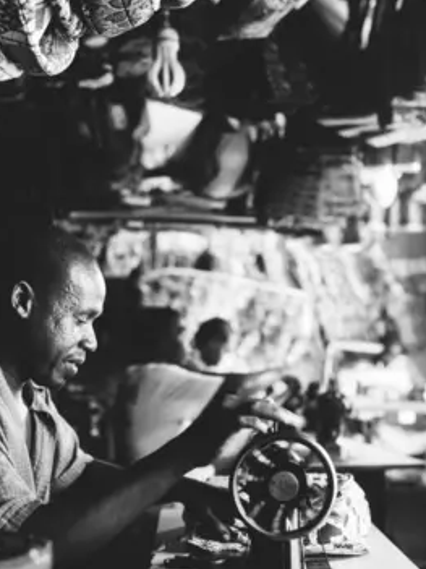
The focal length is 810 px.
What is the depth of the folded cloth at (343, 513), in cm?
232.4
